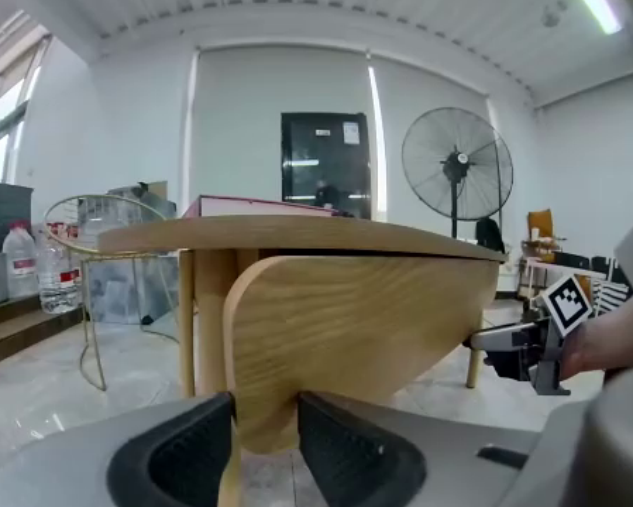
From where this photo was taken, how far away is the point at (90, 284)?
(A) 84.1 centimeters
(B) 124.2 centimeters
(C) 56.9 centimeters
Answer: (A) 84.1 centimeters
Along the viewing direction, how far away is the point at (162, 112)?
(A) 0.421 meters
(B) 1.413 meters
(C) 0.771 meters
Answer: (B) 1.413 meters
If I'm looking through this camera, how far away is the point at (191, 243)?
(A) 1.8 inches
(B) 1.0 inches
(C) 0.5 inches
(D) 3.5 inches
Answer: (D) 3.5 inches
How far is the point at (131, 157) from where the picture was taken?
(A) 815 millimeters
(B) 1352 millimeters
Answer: (B) 1352 millimeters
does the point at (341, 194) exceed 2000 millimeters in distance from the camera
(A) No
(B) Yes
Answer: (A) No
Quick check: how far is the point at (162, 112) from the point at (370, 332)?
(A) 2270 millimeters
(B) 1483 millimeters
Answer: (A) 2270 millimeters
